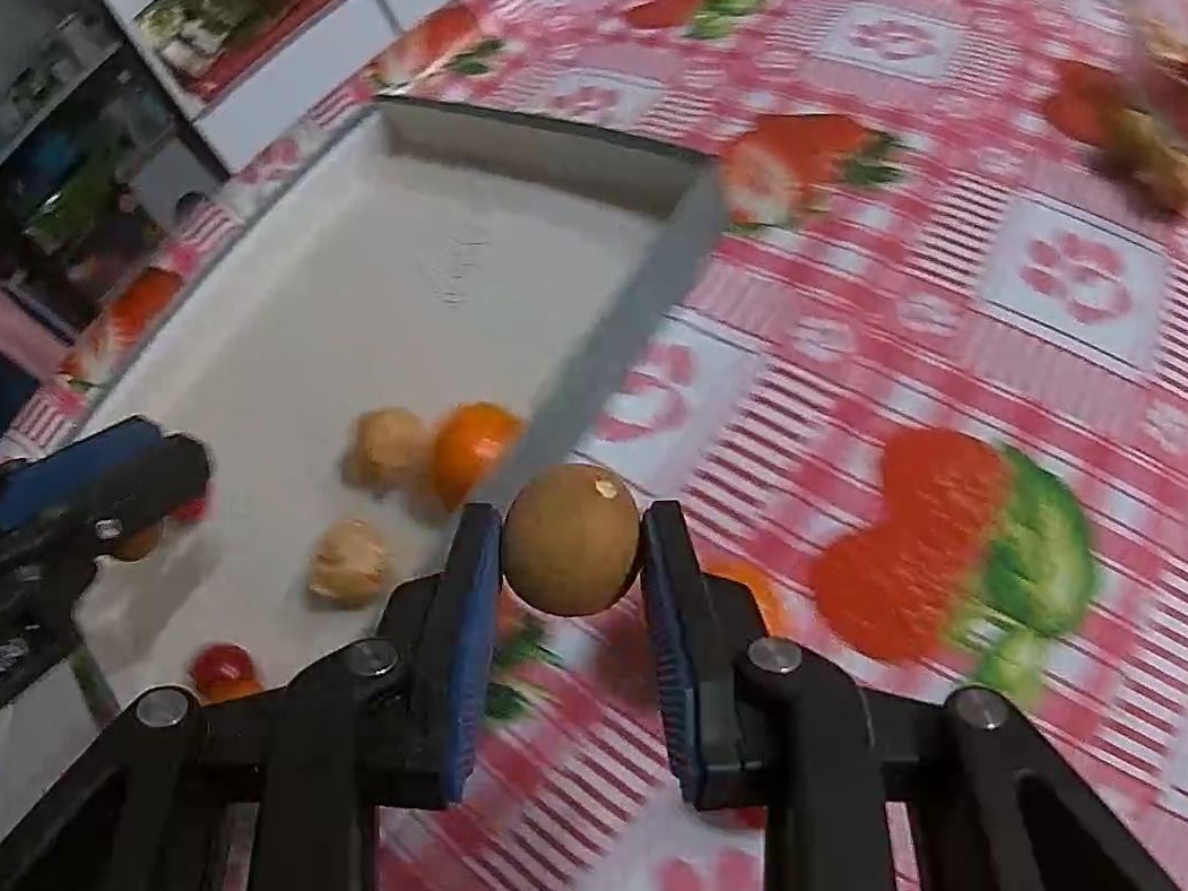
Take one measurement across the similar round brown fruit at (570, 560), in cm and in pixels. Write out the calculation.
Actual span ≈ 2.6 cm
Endpoints: (570, 465), (570, 615)
Span in the image = 615 - 465 = 150 px
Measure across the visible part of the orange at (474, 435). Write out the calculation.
Actual span ≈ 3.3 cm
Endpoints: (431, 485), (500, 406)
Span in the image = sqrt((500 - 431)^2 + (485 - 406)^2) = 105 px
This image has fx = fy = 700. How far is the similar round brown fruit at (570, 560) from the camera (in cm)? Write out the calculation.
Distance = focal length * actual span / span in the image = 700 * 2.6 / 150 = 12.1 cm
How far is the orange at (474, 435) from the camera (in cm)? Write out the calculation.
Distance = focal length * actual span / span in the image = 700 * 3.3 / 105 = 22.0 cm
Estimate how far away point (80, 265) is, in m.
1.26
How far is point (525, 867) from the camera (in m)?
0.16
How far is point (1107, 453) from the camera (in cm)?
16.9
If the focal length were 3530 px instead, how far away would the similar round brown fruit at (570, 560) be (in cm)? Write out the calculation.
Distance = focal length * actual span / span in the image = 3530 * 2.6 / 150 = 61.2 cm
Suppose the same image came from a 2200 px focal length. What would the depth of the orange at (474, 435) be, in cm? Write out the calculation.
Distance = focal length * actual span / span in the image = 2200 * 3.3 / 105 = 69.1 cm
